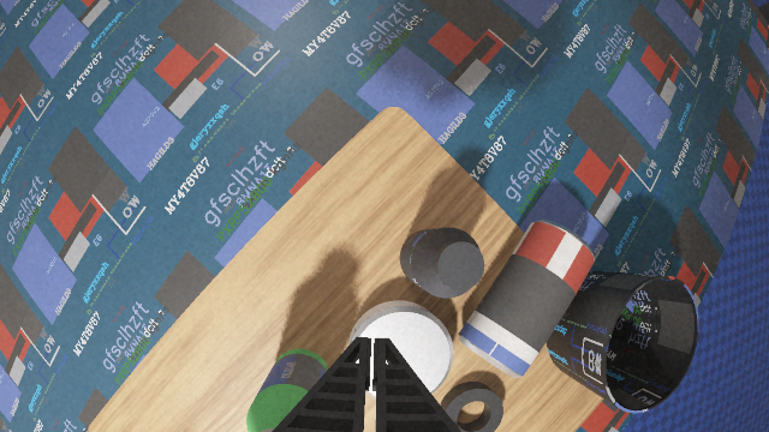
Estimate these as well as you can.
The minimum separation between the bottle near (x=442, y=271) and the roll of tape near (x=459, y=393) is 0.098 metres.
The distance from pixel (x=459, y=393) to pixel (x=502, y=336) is 0.080 metres.
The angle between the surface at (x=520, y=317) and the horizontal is 22 deg.
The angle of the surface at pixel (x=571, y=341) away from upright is 2 deg.
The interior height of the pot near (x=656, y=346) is 0.092 metres.
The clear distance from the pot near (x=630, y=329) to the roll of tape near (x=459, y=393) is 0.065 metres.
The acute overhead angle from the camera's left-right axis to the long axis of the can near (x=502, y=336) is 54 deg.
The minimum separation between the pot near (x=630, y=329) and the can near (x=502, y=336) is 0.009 metres.
